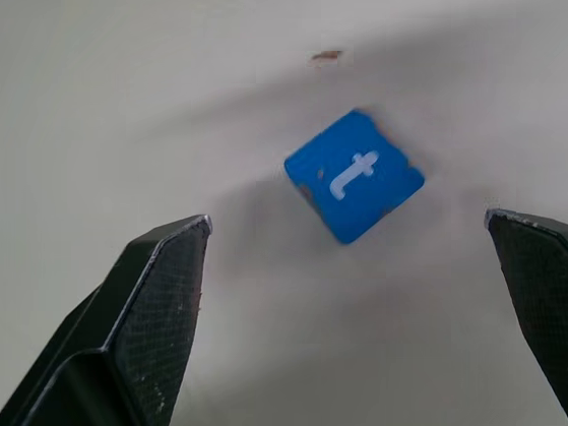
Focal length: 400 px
Compute the depth of the block at column 353, row 186 in camera coordinates. No need to be exact. Say it as you would aloud. Answer: one hundred thirteen millimetres
Could you tell me the width of the block at column 353, row 186? No need to be exact. Say it as you would aloud. Answer: twenty-nine millimetres
